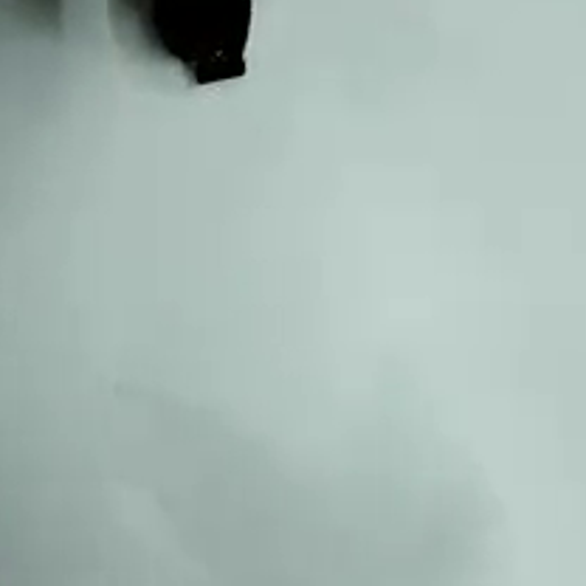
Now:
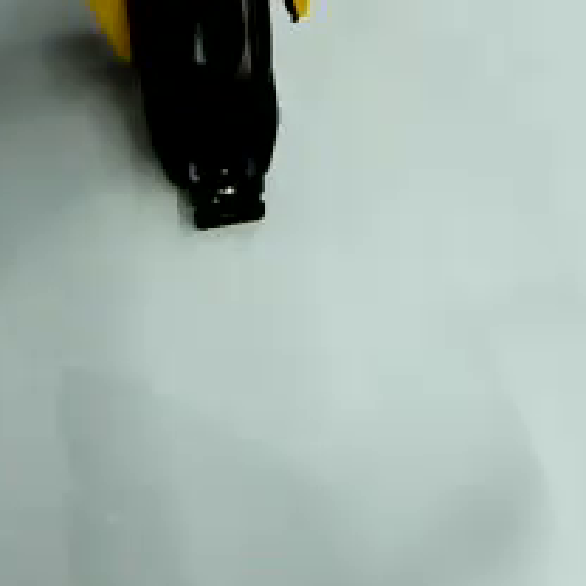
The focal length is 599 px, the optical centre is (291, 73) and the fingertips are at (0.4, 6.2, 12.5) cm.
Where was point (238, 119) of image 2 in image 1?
[225, 8]
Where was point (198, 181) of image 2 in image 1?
[197, 58]
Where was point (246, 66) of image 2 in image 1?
out of view
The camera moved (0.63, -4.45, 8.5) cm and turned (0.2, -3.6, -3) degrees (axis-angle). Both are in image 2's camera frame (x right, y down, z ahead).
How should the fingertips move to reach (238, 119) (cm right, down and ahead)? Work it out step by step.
Match in image 1: (225, 8)
Lens distortion: small
With the camera's turn undone = (225, 8) rotated by (-0.2, 3.6, 3) degrees = (266, 8)
Disparity in y = 8 - 119 = -111 px
Pixels from centre = 8 - 73 = -65 px
Depth = (focal length · move down - pixels from centre · move ahead) / disparity = (599 · (-4.45) - (-65) · 8.5) / (-111) = (-2665.55 - (-552.5)) / (-111) = -2113.05 / (-111) = 19.0 cm
Right of the camera = (x - centre x) · depth / focal length = (238 - 291) · 19.0 / 599 = -1.7 cm
Down from the camera = (y - centre y) · depth / focal length = (119 - 73) · 19.0 / 599 = 1.5 cm
From the fingertips = (right, down, depth) - fingertips = (-1.7, 1.5, 19.0) - (0.4, 6.2, 12.5) = (-2.1, -4.7, 6.5) cm
Between the fingers? no
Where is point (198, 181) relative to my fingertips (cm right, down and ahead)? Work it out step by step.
Match in image 1: (197, 58)
Lens distortion: small
With the camera's turn undone = (197, 58) rotated by (-0.2, 3.6, 3) degrees = (236, 56)
Disparity in y = 56 - 181 = -125 px
Pixels from centre = 56 - 73 = -17 px
Depth = (focal length · move down - pixels from centre · move ahead) / disparity = (599 · (-4.45) - (-17) · 8.5) / (-125) = (-2665.55 - (-144.5)) / (-125) = -2521.05 / (-125) = 20.2 cm
Right of the camera = (x - centre x) · depth / focal length = (198 - 291) · 20.2 / 599 = -3.1 cm
Down from the camera = (y - centre y) · depth / focal length = (181 - 73) · 20.2 / 599 = 3.6 cm
From the fingertips = (right, down, depth) - fingertips = (-3.1, 3.6, 20.2) - (0.4, 6.2, 12.5) = (-3.5, -2.6, 7.7) cm
Between the fingers? no
